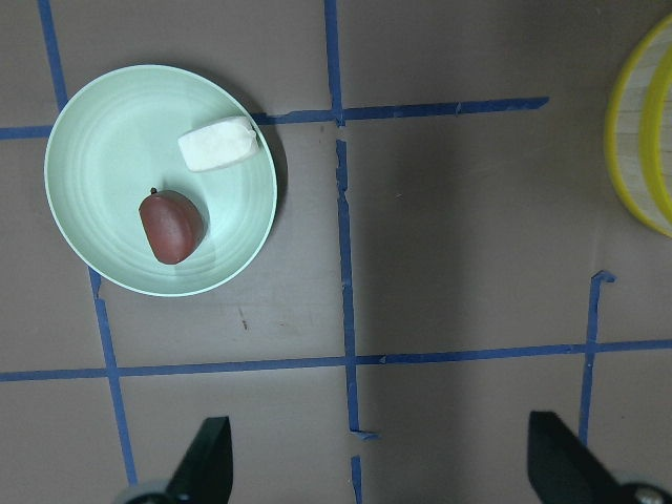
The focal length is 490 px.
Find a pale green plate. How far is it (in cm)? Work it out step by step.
Pixel: (112, 149)
Edge pixels: (45, 180), (275, 180)
Size in pixels = 275 - 45 = 230 px
Real size ≈ 19.8 cm
Distance from the camera = focal length × real size / size in pixels = 490 × 19.8 / 230 = 42.2 cm
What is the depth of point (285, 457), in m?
0.520
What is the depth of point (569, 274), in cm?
46.8
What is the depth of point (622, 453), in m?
0.520
